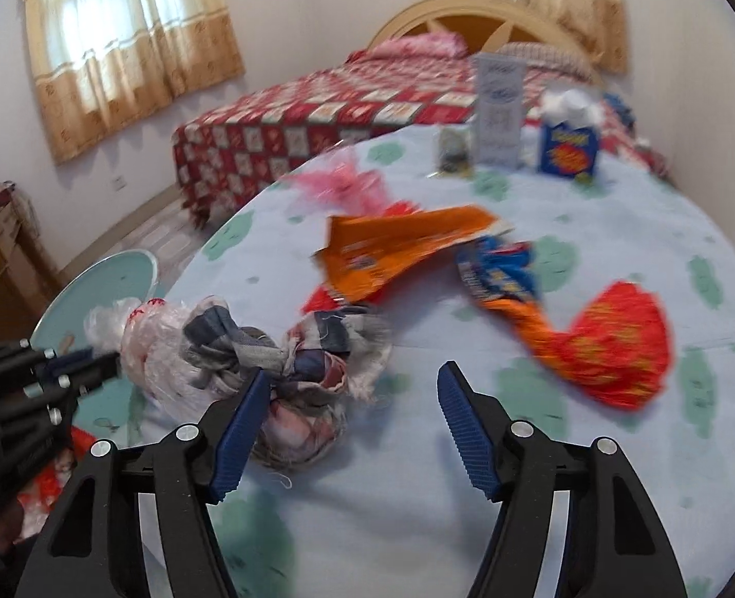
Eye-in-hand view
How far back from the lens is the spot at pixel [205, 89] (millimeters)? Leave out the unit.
1708
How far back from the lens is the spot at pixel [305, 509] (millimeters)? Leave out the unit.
107
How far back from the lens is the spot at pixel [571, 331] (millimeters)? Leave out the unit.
137
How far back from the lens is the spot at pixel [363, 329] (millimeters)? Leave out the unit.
141
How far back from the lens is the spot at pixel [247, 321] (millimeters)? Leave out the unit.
188
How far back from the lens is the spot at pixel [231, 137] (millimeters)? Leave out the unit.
875
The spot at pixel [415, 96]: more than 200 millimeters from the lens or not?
yes
